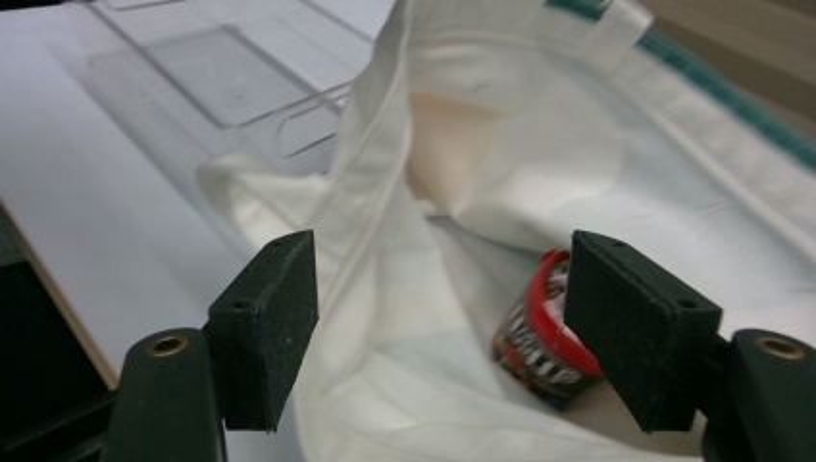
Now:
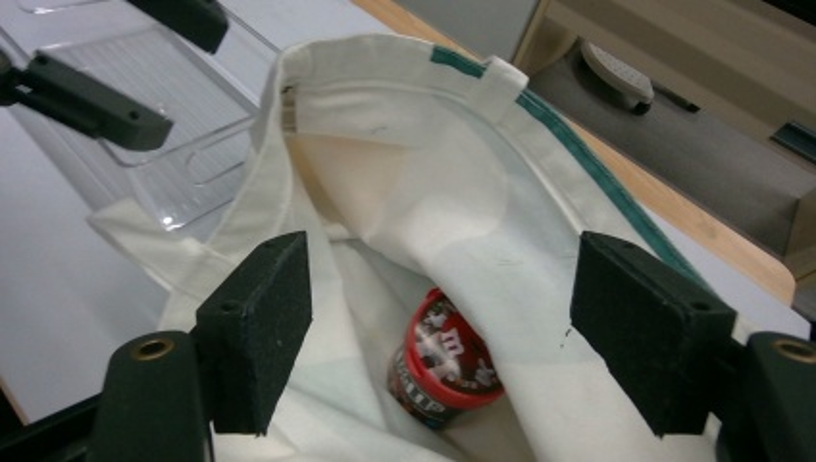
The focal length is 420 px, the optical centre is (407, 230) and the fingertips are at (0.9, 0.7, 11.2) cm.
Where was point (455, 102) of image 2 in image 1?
[562, 56]
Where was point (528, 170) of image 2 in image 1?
[647, 121]
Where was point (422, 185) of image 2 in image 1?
[521, 150]
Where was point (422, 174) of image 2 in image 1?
[520, 138]
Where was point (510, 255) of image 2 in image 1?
[636, 209]
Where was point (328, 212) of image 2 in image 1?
[416, 187]
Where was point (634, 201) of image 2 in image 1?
[789, 136]
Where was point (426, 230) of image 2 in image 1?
[532, 192]
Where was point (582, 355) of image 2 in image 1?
[754, 303]
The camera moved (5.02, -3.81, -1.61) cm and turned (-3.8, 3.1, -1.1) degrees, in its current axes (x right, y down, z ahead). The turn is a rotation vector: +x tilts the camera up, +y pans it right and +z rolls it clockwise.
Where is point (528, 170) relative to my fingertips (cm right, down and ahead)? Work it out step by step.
Same point in image 1: (647, 121)
Lens distortion: small
Corrected for the turn = (647, 121) rotated by (3.8, -3.1, 1.1) degrees = (624, 99)
Disparity in x = 624 − 528 = 96 px
Pixels from centre = 624 − 407 = 217 px
Depth = (focal length × move right − pixels from centre × move ahead) / disparity = (420 × 5.02 − 217 × (-1.61)) / 96 = (2108.4 − (-349.37)) / 96 = 2457.77 / 96 = 25.6 cm
Right of the camera = (x − centre x) × depth / focal length = (528 − 407) × 25.6 / 420 = 7.4 cm
Down from the camera = (y − centre y) × depth / focal length = (170 − 230) × 25.6 / 420 = -3.7 cm
Offset = (right, down, depth) − fingertips = (7.4, -3.7, 25.6) − (0.9, 0.7, 11.2) = (6.5, -4.4, 14.4) cm
Between the fingers? no
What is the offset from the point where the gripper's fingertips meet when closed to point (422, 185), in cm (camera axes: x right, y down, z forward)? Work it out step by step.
Same point in image 1: (521, 150)
Lens distortion: small
Corrected for the turn = (521, 150) rotated by (3.8, -3.1, 1.1) degrees = (500, 124)
Disparity in x = 500 − 422 = 78 px
Pixels from centre = 500 − 407 = 93 px
Depth = (focal length × move right − pixels from centre × move ahead) / disparity = (420 × 5.02 − 93 × (-1.61)) / 78 = (2108.4 − (-149.73)) / 78 = 2258.13 / 78 = 29.0 cm
Right of the camera = (x − centre x) × depth / focal length = (422 − 407) × 29.0 / 420 = 1.0 cm
Down from the camera = (y − centre y) × depth / focal length = (185 − 230) × 29.0 / 420 = -3.1 cm
Offset = (right, down, depth) − fingertips = (1.0, -3.1, 29.0) − (0.9, 0.7, 11.2) = (0.1, -3.8, 17.8) cm
Between the fingers? no
